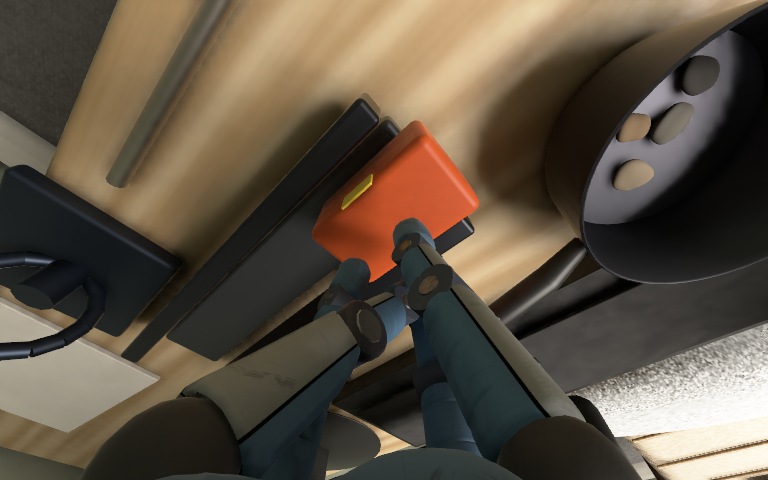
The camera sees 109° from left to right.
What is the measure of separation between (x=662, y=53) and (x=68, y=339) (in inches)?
20.85

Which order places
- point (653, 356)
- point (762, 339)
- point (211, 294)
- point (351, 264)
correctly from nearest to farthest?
point (351, 264) → point (211, 294) → point (653, 356) → point (762, 339)

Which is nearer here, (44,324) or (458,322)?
(458,322)

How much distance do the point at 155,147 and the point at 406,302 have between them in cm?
28.1

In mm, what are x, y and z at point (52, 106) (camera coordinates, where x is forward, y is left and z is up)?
(913, 1106, 445)

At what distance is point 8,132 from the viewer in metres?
0.904

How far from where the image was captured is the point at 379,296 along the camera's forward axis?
10.2cm

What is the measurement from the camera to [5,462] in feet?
2.080

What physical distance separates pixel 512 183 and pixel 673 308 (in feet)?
0.763

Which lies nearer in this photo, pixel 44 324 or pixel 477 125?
pixel 477 125

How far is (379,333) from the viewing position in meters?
0.083

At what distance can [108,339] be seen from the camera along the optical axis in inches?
15.89

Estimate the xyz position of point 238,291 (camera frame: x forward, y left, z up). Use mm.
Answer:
(313, 166, -59)

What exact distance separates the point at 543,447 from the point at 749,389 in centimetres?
69.3

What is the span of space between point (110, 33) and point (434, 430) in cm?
33.3

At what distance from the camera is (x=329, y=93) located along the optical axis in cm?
22.5

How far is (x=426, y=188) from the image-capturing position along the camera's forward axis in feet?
0.531

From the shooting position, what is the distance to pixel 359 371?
17.31 inches

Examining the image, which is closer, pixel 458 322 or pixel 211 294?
pixel 458 322

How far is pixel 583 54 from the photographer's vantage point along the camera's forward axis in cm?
20.8

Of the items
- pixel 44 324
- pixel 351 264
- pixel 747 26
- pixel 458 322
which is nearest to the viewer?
pixel 458 322

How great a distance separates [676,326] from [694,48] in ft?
1.036

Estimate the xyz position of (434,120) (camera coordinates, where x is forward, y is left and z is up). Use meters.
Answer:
(0.235, -0.043, 0.102)
